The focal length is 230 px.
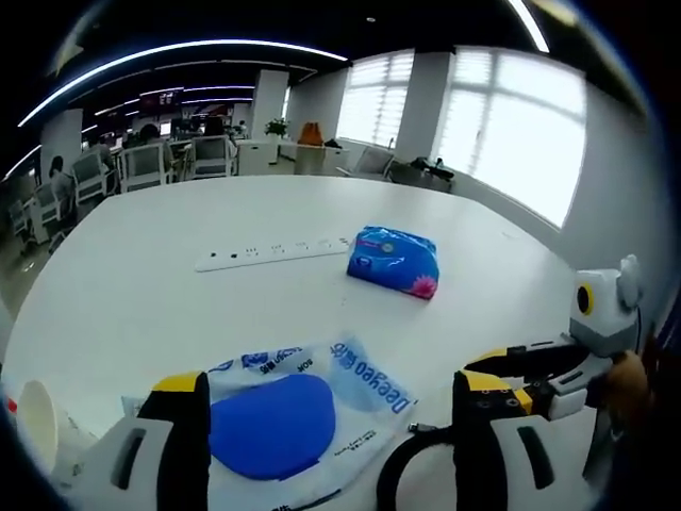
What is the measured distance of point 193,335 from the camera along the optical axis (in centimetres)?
19.1

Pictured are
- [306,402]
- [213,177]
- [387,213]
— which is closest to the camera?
[306,402]

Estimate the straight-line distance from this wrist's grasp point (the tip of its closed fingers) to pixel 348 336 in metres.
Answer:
0.09

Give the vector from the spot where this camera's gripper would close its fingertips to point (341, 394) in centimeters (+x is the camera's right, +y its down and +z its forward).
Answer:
(0.5, 5.1, 4.1)

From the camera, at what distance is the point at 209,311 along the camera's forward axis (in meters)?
0.22

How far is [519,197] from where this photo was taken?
1.50 meters

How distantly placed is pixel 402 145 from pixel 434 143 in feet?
1.79

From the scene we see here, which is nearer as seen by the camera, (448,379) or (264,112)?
(448,379)

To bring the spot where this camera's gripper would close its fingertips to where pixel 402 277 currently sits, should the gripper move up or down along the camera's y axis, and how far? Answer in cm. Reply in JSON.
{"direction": "up", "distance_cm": 4.1}

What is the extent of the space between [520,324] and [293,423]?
1.341 feet

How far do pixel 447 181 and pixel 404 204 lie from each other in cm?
167.9

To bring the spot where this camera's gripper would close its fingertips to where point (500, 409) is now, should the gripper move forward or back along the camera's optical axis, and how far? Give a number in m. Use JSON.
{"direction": "back", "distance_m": 0.064}

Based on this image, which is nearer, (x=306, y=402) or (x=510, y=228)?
(x=306, y=402)

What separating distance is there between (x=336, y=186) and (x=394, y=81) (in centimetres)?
327.0

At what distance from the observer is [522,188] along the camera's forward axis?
1443 millimetres

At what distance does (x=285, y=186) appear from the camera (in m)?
0.68

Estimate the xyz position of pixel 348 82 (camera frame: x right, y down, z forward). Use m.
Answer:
(0.220, -3.815, 3.368)

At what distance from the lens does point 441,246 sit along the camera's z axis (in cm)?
50.5

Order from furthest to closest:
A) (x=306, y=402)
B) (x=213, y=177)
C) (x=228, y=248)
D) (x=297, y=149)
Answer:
(x=297, y=149)
(x=213, y=177)
(x=228, y=248)
(x=306, y=402)

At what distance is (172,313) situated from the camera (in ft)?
0.67

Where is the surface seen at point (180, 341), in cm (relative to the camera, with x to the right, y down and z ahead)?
(-16.1, 7.1, 18.1)

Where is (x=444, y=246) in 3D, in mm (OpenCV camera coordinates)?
(266, -62, 515)

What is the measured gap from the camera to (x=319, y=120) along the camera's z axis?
437.9 cm

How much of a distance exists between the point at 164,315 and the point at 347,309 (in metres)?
0.22

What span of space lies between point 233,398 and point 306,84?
277.11 inches

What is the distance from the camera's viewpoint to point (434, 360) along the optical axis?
0.738ft

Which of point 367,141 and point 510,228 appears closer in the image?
point 510,228
